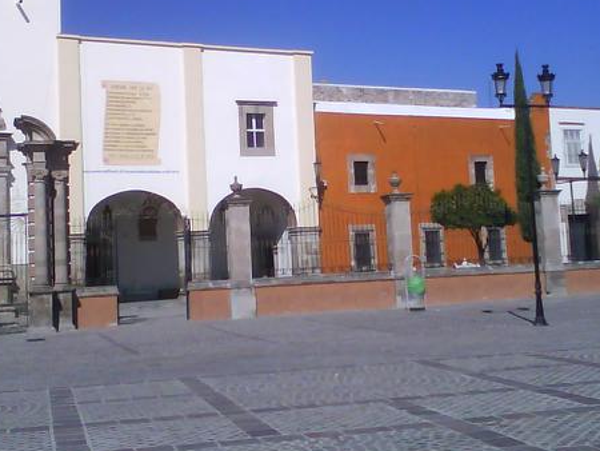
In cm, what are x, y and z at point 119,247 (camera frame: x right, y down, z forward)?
(-660, 79, 3163)

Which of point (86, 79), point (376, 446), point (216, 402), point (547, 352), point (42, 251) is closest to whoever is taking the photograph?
point (376, 446)

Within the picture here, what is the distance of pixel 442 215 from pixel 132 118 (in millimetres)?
11142

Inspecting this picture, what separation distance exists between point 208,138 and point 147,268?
566 cm

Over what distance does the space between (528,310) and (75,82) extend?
53.3 feet

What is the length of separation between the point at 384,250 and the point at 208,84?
862cm

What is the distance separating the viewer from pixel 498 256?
34.2 metres

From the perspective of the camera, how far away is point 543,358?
1119 cm

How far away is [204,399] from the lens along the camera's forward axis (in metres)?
9.02

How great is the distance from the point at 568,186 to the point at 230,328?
25120 millimetres

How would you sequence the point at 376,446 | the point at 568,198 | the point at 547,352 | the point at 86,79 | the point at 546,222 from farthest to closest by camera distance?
1. the point at 568,198
2. the point at 86,79
3. the point at 546,222
4. the point at 547,352
5. the point at 376,446

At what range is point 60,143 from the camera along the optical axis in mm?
18572

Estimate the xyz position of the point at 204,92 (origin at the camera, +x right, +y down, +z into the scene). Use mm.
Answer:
(-3335, -4642, 30009)

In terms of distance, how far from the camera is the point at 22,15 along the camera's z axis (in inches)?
1082

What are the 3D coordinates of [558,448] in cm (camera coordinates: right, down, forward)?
(182, 157, 631)

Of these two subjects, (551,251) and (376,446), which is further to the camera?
(551,251)

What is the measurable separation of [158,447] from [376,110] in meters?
28.4

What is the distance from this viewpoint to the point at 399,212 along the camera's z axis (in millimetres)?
22236

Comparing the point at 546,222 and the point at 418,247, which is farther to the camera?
the point at 418,247

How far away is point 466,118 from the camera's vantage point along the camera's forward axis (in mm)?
35540

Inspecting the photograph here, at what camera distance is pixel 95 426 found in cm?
781

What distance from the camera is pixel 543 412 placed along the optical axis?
7593 millimetres

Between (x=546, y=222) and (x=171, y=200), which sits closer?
(x=546, y=222)
